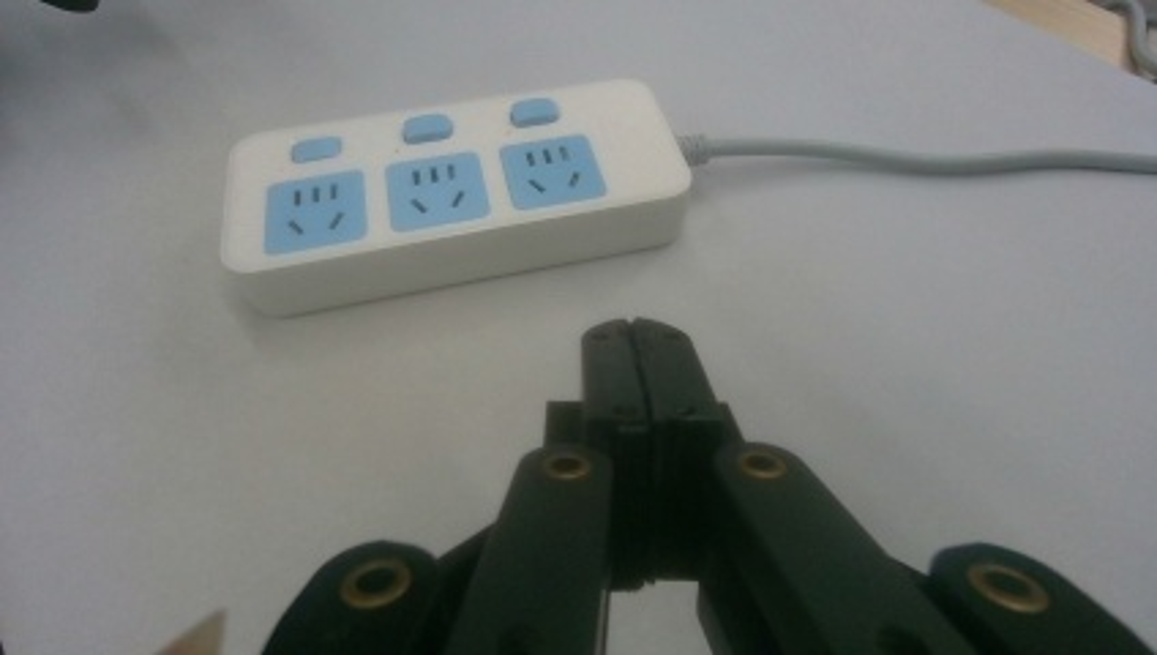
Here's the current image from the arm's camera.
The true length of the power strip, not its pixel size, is 16.4cm.
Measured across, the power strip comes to 6.9cm.
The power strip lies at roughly 21.0cm from the camera.
